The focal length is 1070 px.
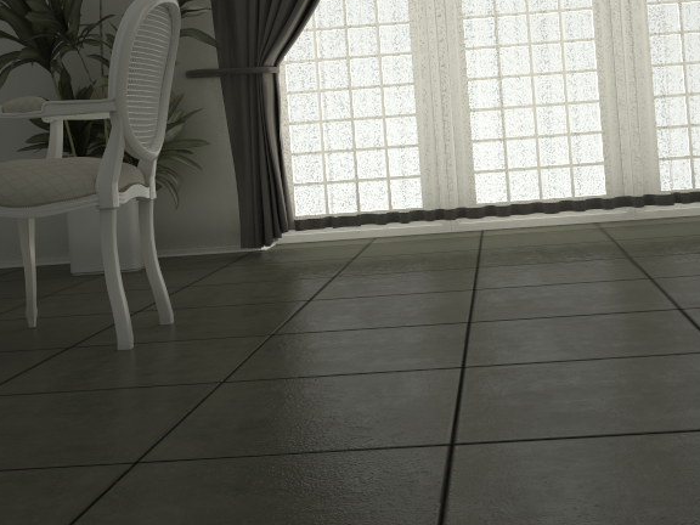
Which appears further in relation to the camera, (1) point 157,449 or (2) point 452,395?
(2) point 452,395

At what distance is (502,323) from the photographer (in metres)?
3.12

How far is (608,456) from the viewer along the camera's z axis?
6.09ft

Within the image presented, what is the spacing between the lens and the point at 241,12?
211 inches

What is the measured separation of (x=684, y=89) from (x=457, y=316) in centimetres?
262

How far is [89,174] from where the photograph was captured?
3244 millimetres

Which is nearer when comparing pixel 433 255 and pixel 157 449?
pixel 157 449

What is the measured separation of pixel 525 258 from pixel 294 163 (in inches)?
61.1

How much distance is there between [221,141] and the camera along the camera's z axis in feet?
18.8

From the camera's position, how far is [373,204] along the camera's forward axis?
560cm

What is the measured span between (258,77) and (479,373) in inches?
123

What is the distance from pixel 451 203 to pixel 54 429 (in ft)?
11.0

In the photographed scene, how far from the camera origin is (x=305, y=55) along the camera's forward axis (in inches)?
218

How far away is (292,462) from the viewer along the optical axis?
78.8 inches

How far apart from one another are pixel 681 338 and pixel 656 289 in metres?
0.77

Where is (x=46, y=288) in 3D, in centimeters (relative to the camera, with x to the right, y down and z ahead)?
(-132, 10, 488)

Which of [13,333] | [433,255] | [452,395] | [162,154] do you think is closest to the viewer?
[452,395]

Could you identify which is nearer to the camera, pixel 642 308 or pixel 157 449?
pixel 157 449

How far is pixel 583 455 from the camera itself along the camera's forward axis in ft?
6.15

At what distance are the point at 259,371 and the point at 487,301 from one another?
100 centimetres

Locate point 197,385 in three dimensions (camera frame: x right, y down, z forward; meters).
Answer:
(-0.36, 0.29, 2.69)

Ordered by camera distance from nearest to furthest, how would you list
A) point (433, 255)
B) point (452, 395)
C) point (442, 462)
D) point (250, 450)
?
point (442, 462) < point (250, 450) < point (452, 395) < point (433, 255)

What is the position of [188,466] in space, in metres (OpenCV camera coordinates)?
(-0.29, 0.36, 2.04)
